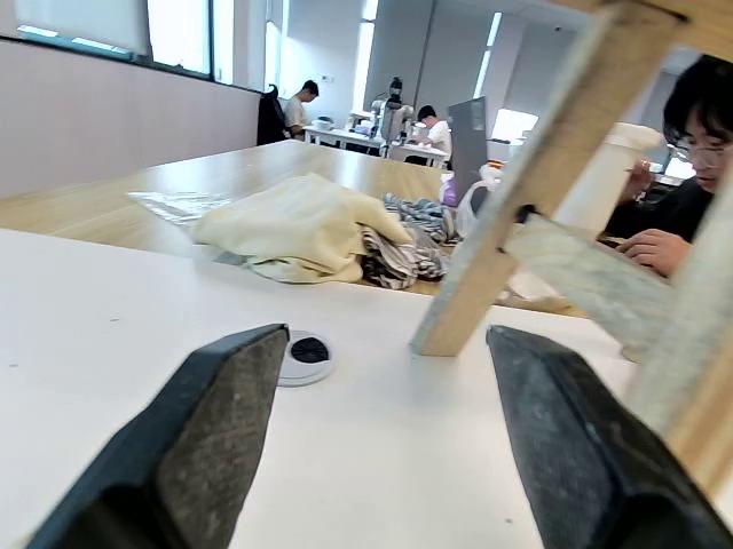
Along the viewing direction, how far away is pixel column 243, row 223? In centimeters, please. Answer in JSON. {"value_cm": 33.6}
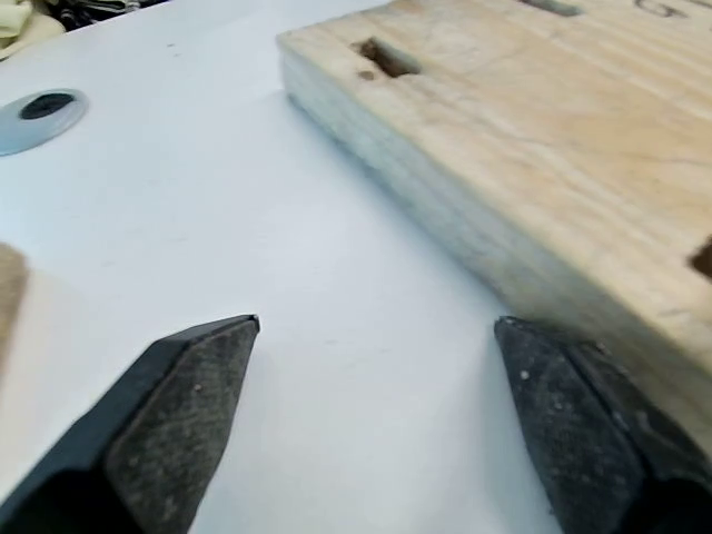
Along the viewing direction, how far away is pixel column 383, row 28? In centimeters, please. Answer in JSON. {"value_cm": 15.4}
